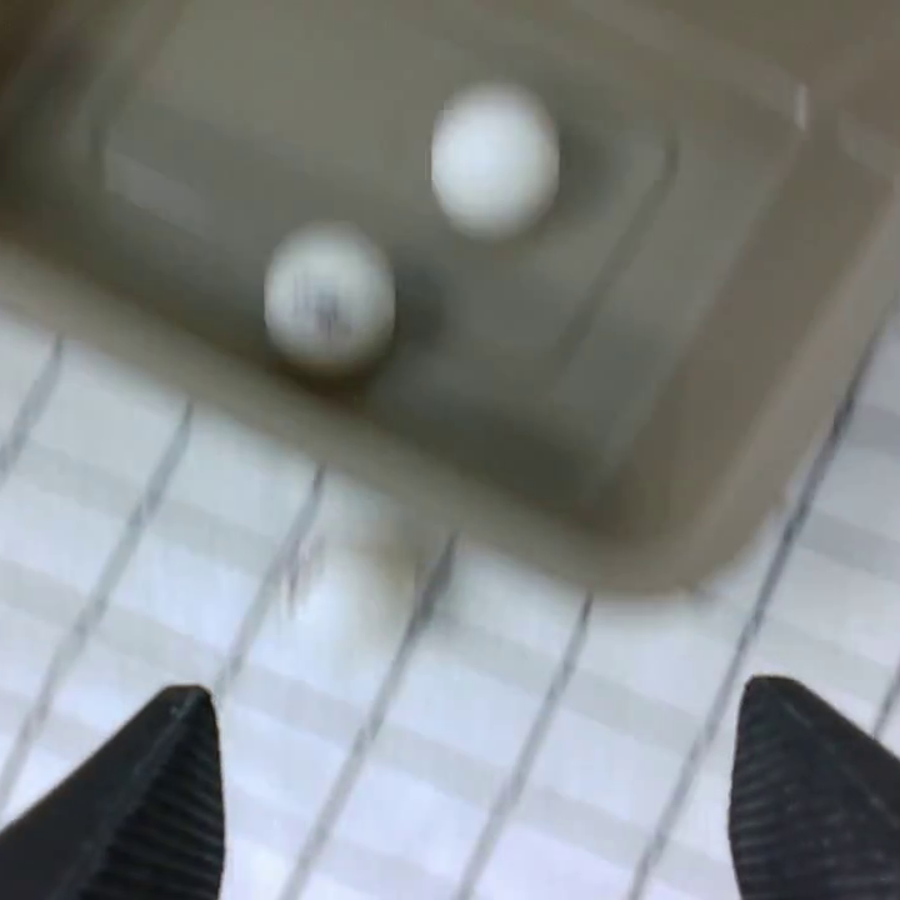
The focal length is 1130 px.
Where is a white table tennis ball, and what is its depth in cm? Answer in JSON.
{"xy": [494, 148], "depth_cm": 34.0}
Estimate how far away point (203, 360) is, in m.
0.269
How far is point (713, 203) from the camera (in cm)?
37.0
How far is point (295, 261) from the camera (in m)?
0.333
